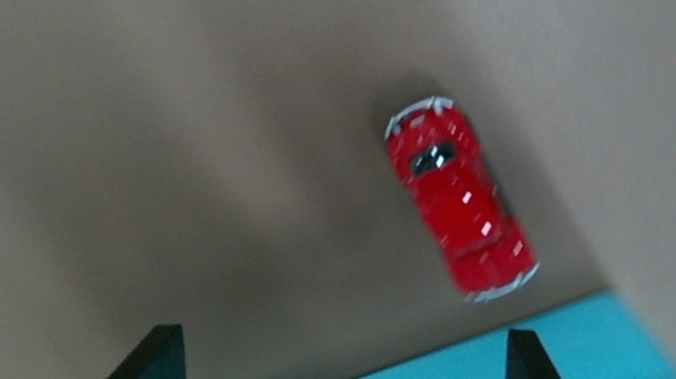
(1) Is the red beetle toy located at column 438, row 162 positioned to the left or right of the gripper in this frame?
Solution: That's right.
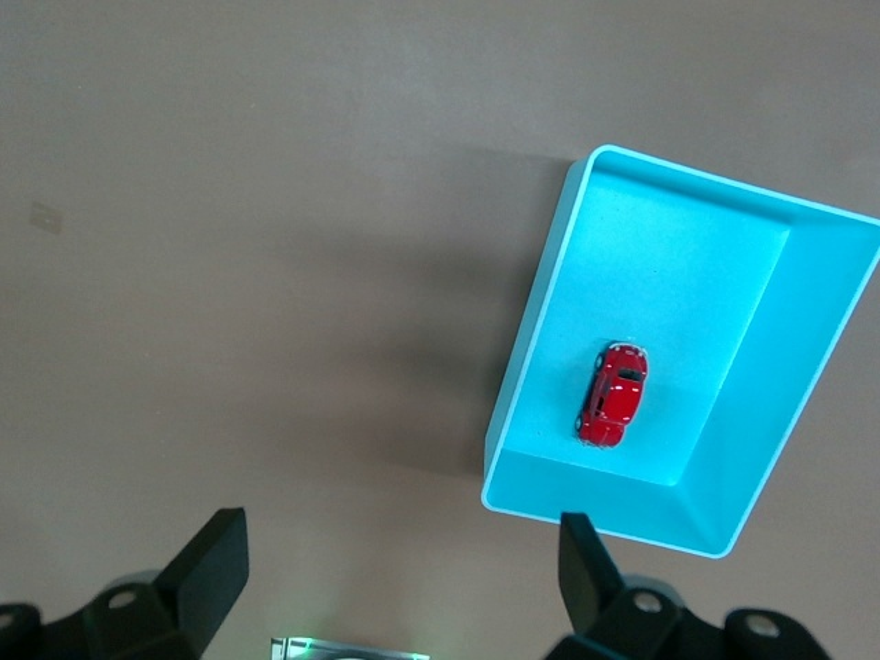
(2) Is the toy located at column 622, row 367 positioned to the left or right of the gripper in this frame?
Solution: That's right.
